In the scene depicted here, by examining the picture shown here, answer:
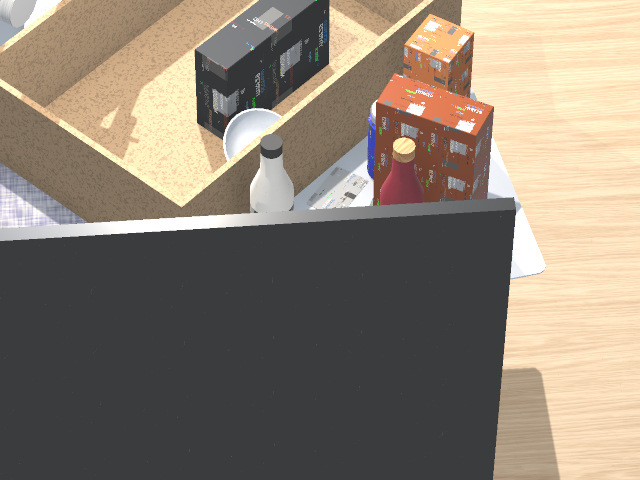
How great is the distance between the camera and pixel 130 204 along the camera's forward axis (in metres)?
3.940

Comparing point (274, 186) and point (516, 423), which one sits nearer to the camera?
point (274, 186)

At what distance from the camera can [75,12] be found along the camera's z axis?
4134 mm

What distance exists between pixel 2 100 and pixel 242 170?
1.194 ft

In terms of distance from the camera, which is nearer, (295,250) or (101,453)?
(295,250)

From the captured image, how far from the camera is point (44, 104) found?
4195 mm

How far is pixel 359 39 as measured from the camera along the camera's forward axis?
4297mm

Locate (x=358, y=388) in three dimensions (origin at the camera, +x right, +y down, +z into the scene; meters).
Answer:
(0.049, 0.190, 3.664)

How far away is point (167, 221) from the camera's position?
134.43 inches

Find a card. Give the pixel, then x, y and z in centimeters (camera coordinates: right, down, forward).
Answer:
(337, 190), at (2.5, -7.1, 409.8)

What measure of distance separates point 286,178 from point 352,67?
0.744ft

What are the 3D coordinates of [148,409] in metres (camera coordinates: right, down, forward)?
(-0.219, 0.216, 3.659)

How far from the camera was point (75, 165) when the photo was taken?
398.2 cm

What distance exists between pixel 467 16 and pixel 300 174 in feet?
4.794

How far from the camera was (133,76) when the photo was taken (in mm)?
4243

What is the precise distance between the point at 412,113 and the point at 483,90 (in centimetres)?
146.6

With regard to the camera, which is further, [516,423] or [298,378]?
[516,423]

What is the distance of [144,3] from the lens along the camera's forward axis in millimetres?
4267
